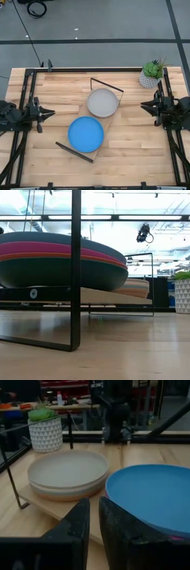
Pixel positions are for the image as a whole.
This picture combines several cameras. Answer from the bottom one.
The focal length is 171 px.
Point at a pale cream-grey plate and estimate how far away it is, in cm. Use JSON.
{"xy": [67, 470], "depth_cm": 44.0}
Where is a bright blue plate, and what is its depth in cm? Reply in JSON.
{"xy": [175, 499], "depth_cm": 29.8}
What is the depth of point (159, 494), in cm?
30.9
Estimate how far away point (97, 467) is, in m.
0.427
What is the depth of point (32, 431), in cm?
69.6
